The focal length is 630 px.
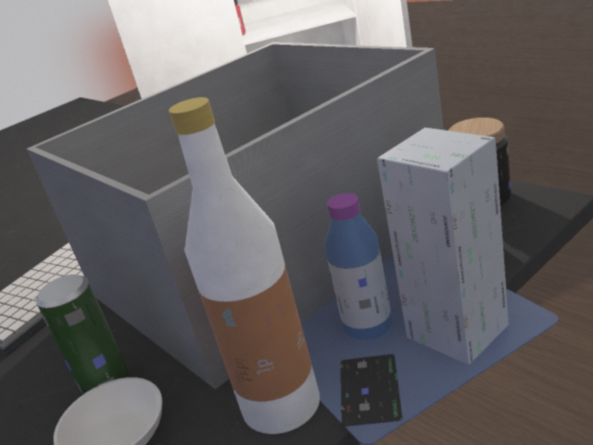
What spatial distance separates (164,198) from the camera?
548 millimetres

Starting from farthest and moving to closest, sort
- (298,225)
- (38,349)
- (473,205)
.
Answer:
1. (38,349)
2. (298,225)
3. (473,205)

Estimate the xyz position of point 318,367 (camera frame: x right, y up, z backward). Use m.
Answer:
(0.022, -0.145, -0.633)

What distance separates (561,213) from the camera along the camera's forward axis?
2.575 feet

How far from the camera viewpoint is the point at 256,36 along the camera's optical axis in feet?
5.613

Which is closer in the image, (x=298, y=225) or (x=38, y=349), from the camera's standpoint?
(x=298, y=225)

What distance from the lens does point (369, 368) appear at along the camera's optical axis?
616 millimetres

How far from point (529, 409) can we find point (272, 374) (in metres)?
1.256

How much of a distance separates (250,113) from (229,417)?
1.623 ft

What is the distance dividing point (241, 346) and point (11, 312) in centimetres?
45.2

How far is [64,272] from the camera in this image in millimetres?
895

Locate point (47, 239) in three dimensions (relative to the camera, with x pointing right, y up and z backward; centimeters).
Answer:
(-41.7, -2.9, -104.6)

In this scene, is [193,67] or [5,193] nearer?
[5,193]

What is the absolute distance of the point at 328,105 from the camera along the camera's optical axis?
0.651m

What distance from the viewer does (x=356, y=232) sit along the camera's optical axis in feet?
1.981

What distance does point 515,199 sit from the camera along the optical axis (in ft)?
2.743

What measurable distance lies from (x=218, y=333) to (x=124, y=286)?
0.747 feet

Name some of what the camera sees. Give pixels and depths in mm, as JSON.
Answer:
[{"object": "box", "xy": [447, 239], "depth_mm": 534}, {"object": "bottle", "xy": [357, 270], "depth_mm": 613}, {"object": "can", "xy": [81, 332], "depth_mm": 612}]
